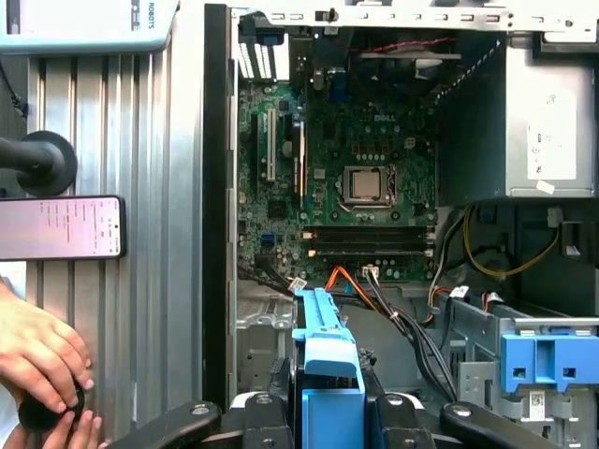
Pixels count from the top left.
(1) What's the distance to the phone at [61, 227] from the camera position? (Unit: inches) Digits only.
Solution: 17.8
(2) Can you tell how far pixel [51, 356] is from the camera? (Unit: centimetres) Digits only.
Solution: 40.5
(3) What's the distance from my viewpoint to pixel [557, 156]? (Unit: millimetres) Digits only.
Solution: 317
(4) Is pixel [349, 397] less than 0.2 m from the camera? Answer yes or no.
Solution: Yes
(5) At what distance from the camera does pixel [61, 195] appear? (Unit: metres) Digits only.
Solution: 0.463
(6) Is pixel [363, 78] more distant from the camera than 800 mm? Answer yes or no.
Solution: No
